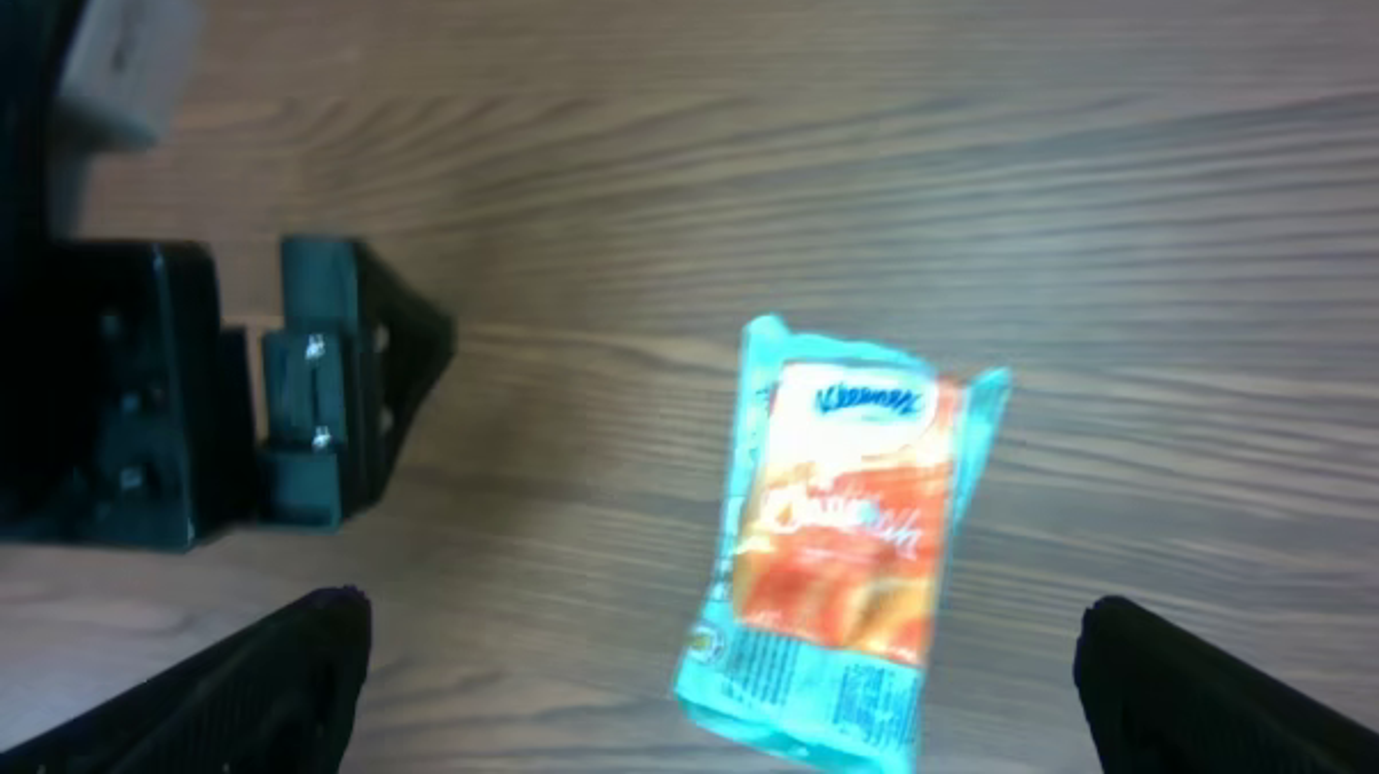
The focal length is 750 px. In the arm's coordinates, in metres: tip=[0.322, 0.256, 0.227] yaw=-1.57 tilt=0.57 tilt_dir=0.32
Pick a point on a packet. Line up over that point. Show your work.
Packet: at (862, 433)
Where the gripper would land: (806, 531)
Gap right in the image ≈ 0.015 m
Gap up in the image ≈ 0.026 m
Image right, in the arm's axes = (cos(yaw), sin(yaw)) = (cos(-1.57), sin(-1.57)) = (0.001, -1.000)
Image up, in the arm's axes = (-sin(yaw), cos(yaw)) = (1.000, 0.001)
Move = gap right × image right + gap up × image up = 0.015 × (0.001, -1.000) + 0.026 × (1.000, 0.001) = (0.026, -0.015) m
New position = tip + move = (0.322, 0.256) + (0.026, -0.015) = (0.348, 0.241) m
Distance to move = √(0.026² + (-0.015)²) = 0.030 m
Lined up already (within 0.02 m)? 0.030 ≥ 0.02, so no
